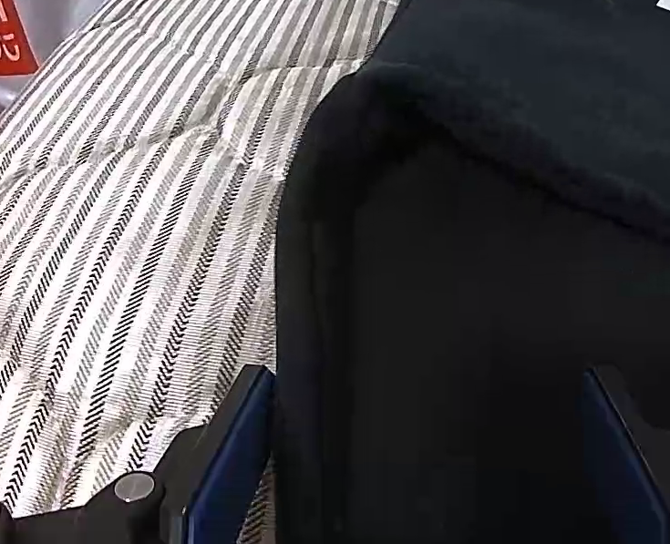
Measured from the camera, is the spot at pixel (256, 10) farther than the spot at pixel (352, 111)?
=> Yes
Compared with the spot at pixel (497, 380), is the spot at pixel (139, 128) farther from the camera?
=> Yes
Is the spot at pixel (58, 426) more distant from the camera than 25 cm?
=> No
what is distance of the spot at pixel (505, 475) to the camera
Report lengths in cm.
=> 12.0 cm
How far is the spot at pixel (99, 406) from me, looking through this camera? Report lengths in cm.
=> 13.1 cm
